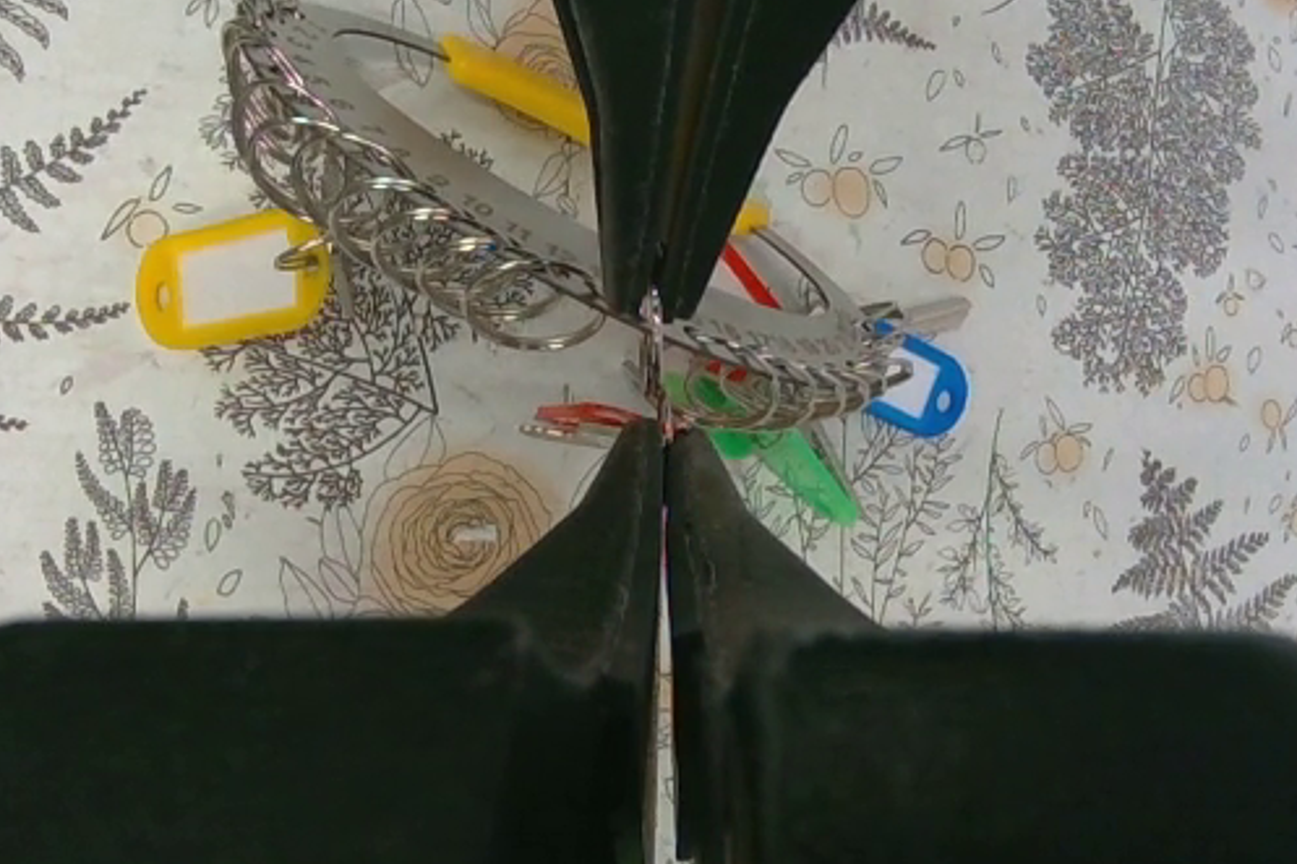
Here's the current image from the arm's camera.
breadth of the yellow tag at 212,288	22 millimeters
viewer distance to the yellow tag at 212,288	188 millimeters
